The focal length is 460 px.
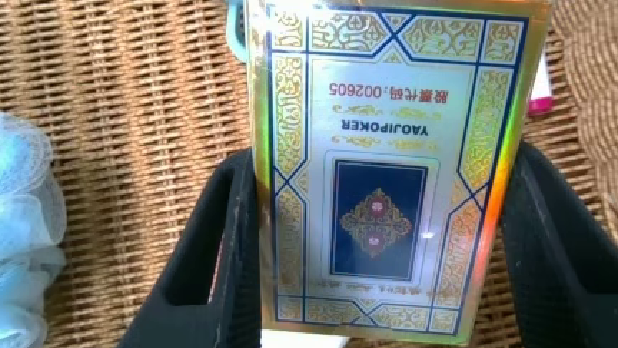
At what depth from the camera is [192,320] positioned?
8.2 cm

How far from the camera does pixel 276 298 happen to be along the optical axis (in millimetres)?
133

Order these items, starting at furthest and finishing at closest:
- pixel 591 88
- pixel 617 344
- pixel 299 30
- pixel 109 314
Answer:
pixel 109 314
pixel 591 88
pixel 299 30
pixel 617 344

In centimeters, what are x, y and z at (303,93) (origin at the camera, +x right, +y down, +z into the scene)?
(-0.1, -1.8, 10.4)

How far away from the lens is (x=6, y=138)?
0.19m

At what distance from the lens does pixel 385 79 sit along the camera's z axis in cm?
9.9

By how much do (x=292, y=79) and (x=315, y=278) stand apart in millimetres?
56

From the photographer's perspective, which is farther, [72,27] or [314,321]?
[72,27]

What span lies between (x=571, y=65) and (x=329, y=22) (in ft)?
0.55

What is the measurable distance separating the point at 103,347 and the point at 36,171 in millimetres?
95

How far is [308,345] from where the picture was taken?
19.7cm

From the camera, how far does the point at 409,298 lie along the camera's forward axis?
126mm

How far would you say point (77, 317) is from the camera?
0.764 ft

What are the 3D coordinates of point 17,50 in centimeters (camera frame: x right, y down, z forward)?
(-14.8, -6.3, 24.2)

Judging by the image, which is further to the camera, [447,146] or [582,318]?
[447,146]

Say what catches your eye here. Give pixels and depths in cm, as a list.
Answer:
- gold-trimmed playing-card box (381, 162): 10.9 cm

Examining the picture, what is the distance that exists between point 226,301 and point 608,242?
0.07 metres

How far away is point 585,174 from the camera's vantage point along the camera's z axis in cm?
21.6
